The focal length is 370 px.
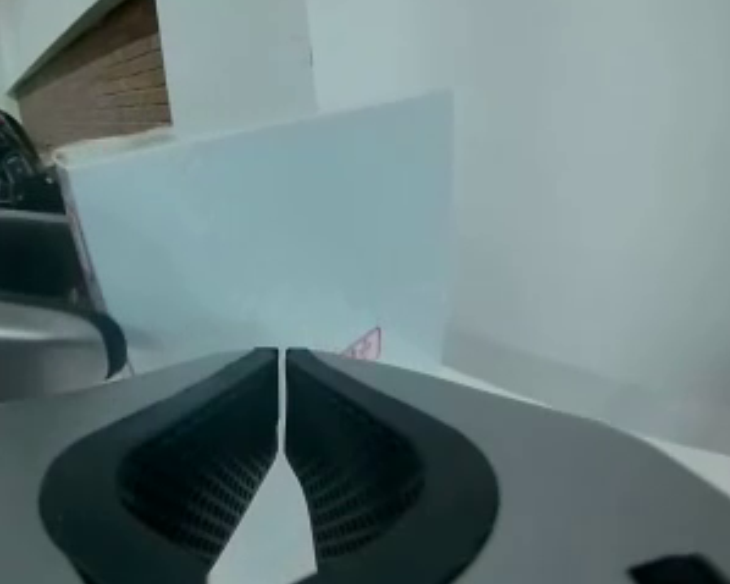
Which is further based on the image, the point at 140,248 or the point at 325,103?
the point at 325,103

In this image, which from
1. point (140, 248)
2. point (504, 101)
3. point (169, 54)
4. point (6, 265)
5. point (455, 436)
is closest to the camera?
point (455, 436)

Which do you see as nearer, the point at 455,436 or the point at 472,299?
the point at 455,436

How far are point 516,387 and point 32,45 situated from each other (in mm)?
2732

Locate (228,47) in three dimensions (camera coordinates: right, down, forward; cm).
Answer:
(-19.5, -34.9, 42.8)

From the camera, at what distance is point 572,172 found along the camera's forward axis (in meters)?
0.448

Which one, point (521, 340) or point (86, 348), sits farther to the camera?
point (521, 340)

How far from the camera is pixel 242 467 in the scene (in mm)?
104

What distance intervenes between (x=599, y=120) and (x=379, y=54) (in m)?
0.311

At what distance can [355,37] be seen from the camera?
40.7cm

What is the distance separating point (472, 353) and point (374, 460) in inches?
25.20

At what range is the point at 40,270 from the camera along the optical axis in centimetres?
14.2

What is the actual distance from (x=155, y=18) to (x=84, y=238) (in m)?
1.157

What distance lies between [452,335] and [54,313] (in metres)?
0.666

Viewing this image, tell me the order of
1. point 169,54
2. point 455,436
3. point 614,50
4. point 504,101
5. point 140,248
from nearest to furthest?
point 455,436 < point 140,248 < point 614,50 < point 504,101 < point 169,54

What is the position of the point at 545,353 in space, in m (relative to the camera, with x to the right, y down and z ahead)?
(0.288, 0.107, 0.606)

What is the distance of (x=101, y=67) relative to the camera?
1111 mm

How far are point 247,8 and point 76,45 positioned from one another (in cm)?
169.6

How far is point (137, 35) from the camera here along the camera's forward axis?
857 millimetres

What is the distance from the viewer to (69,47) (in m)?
1.248

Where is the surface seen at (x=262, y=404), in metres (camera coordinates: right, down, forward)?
(-0.029, 0.034, 0.109)

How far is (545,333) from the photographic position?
58.9cm

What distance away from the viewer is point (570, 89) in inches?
15.49
